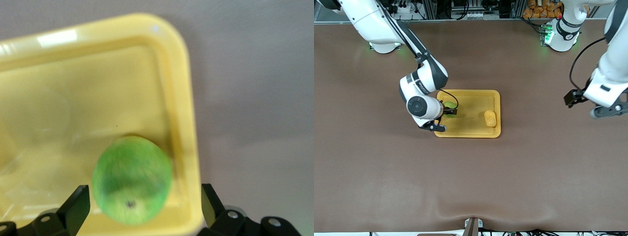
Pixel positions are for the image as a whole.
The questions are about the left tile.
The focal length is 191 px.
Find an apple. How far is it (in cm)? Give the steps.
Location: (133, 179)
Opposite edges: (113, 219), (151, 142)
Apparent size = √((151 − 113)² + (219 − 142)²) = 86 px
True size ≈ 7.9 cm
Depth = focal length × true size / apparent size = 191 × 7.9 / 86 = 17.5 cm
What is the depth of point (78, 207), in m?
0.128
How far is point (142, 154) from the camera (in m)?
0.184
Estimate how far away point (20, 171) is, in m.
0.243
